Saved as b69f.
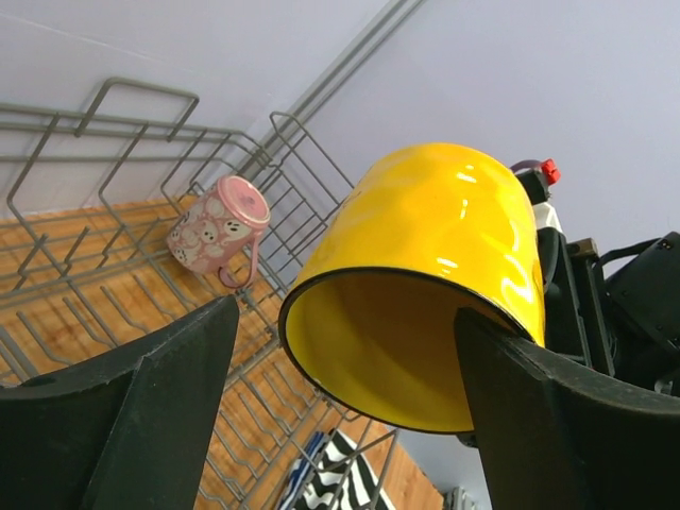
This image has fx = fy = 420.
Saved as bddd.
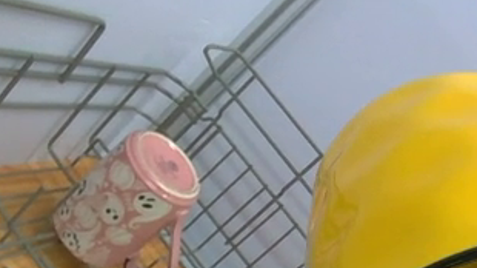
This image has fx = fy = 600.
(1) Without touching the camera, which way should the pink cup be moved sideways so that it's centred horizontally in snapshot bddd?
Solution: right
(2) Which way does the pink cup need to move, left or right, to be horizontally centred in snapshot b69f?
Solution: right
